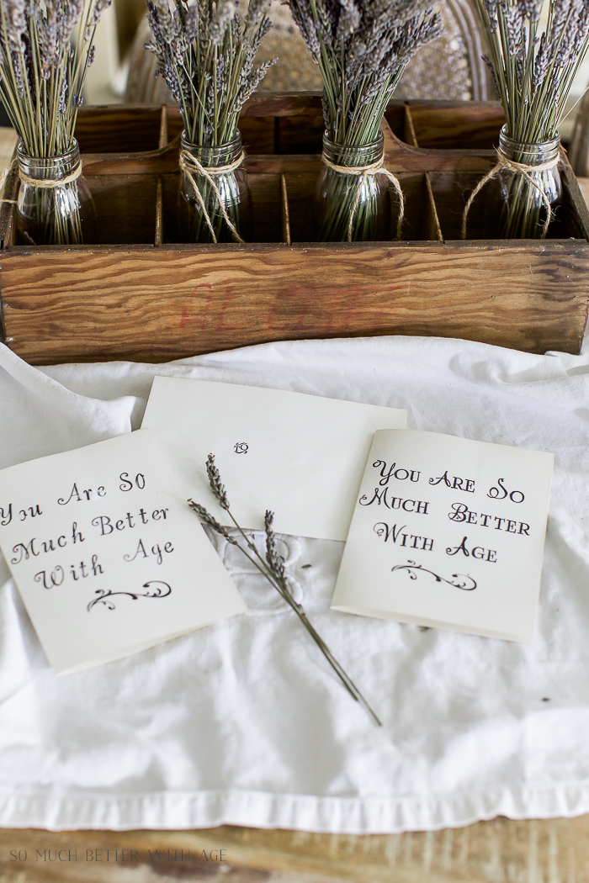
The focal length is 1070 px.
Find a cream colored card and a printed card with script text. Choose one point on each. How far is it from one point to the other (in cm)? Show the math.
Cream colored card: at (269, 449), depth ≈ 73.2 cm
Printed card with script text: at (447, 534), depth ≈ 68.4 cm
Difference in the image plane ≈ 12.6 cm
Depth difference = 73.2 - 68.4 = 4.8 cm
Straight-line distance = sqrt(difference in the image plane^2 + depth difference^2) = sqrt(12.6^2 + 4.8^2) = 13.5 cm
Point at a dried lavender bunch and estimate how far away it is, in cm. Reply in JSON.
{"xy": [270, 570], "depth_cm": 66.8}
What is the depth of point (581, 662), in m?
0.638
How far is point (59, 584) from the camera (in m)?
0.661
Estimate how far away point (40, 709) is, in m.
0.622
